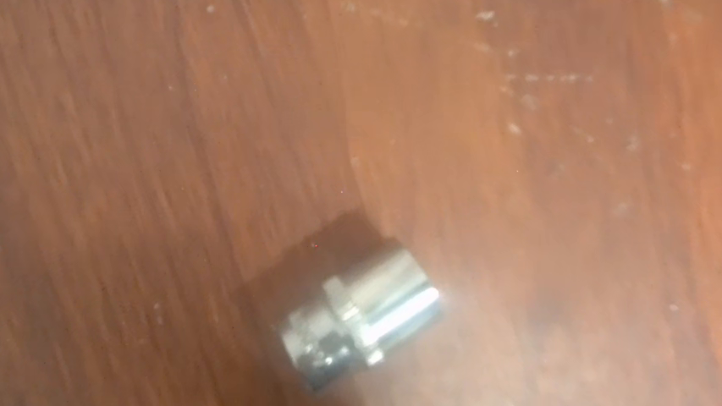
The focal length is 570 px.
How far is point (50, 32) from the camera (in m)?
0.102
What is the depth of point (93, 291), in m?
0.103
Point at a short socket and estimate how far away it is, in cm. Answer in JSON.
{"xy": [372, 304], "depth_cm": 9.5}
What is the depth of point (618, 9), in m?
0.114
